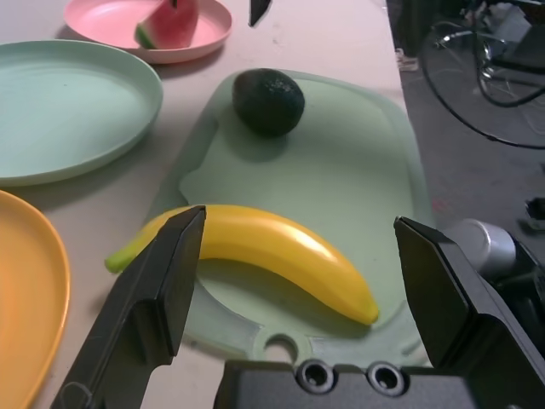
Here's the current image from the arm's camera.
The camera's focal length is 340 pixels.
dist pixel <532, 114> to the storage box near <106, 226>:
not in view
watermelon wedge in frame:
YES
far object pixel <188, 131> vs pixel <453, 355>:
pixel <188, 131>
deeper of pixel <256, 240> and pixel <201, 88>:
pixel <201, 88>
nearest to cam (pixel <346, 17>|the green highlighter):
not in frame
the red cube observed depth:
not found
